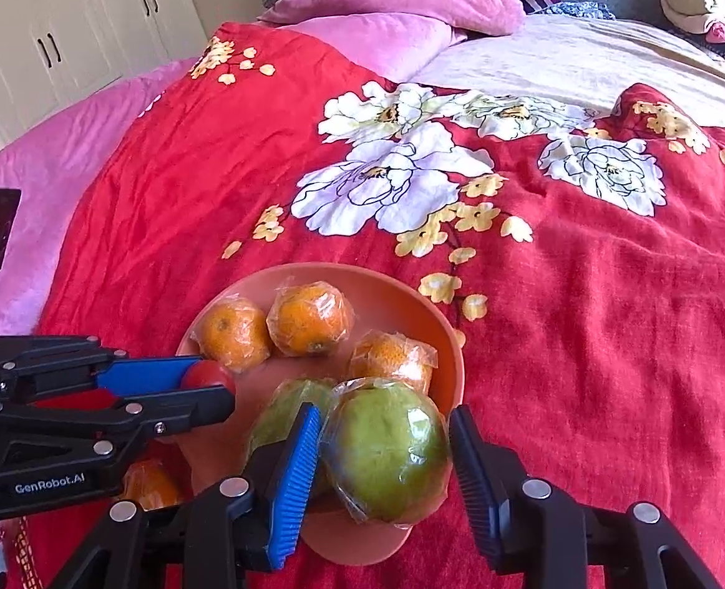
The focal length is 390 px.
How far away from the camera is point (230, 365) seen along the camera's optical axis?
7.56 inches

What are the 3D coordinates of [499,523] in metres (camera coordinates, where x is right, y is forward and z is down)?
(0.028, 0.065, 0.047)

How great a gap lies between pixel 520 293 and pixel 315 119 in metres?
0.322

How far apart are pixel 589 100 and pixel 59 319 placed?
0.671 meters

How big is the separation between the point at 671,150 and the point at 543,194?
0.144 meters

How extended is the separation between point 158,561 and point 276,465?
39mm

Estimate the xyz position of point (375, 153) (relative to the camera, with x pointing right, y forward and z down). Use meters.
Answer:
(0.011, 0.348, -0.135)

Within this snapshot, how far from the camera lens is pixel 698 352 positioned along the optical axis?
5.21 inches

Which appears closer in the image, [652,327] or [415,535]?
[415,535]

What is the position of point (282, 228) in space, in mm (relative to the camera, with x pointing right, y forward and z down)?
(-61, 283, -50)

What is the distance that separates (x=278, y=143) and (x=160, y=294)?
0.204 metres

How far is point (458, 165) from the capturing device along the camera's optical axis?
287 mm

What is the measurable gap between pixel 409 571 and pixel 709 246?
0.843ft

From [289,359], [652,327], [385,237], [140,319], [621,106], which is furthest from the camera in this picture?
[621,106]

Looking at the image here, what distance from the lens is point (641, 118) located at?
266 mm

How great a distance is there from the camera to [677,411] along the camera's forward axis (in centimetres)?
11.9

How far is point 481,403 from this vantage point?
15.5 centimetres

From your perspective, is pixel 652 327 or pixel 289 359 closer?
pixel 652 327

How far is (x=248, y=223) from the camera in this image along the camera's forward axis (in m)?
0.306

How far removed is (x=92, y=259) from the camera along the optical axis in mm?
318

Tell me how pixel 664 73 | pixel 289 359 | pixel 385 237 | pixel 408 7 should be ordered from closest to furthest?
pixel 289 359
pixel 385 237
pixel 664 73
pixel 408 7

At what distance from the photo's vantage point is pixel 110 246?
31.9 centimetres

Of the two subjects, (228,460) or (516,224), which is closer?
(228,460)
